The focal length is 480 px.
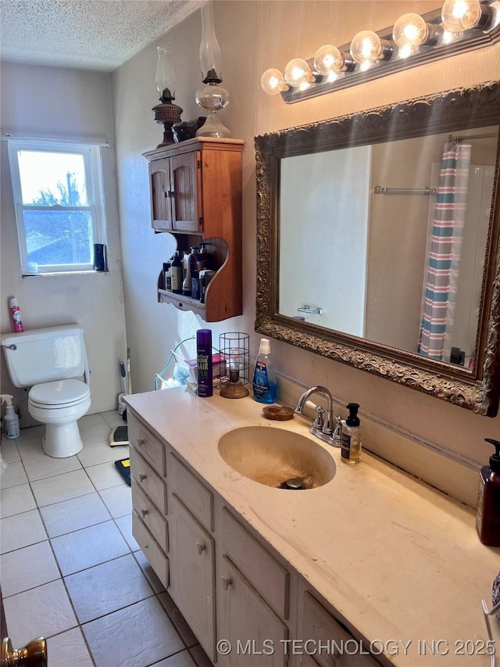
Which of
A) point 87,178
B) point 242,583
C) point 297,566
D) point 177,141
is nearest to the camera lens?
point 297,566

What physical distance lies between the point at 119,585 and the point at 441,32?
7.47 feet

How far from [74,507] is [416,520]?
2.04 metres

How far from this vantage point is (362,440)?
152cm

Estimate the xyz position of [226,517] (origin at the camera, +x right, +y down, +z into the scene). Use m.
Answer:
(-0.06, 0.51, 1.32)

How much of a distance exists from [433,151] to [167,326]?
205 centimetres

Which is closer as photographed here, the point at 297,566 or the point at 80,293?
the point at 297,566

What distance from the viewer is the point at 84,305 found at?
355 centimetres

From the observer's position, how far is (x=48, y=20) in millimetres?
2334

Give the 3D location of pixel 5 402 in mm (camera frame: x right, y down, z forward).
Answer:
(-1702, 479, 3320)

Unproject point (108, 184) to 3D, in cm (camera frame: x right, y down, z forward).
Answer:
(-103, -108, 345)

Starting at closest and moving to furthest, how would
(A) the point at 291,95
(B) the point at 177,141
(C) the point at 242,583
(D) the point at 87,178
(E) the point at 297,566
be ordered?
(E) the point at 297,566 → (C) the point at 242,583 → (A) the point at 291,95 → (B) the point at 177,141 → (D) the point at 87,178

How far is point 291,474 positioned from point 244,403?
0.37 meters

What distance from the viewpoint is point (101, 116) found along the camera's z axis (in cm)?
332

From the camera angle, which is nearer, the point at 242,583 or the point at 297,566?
the point at 297,566

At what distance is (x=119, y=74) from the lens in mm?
3146

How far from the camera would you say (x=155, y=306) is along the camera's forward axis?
3.13m

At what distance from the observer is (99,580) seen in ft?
6.86

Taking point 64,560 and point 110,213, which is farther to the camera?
point 110,213

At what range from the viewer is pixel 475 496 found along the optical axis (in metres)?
1.21

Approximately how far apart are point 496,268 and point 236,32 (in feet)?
4.86

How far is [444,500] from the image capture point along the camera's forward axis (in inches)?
49.4

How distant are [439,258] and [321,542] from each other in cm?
76
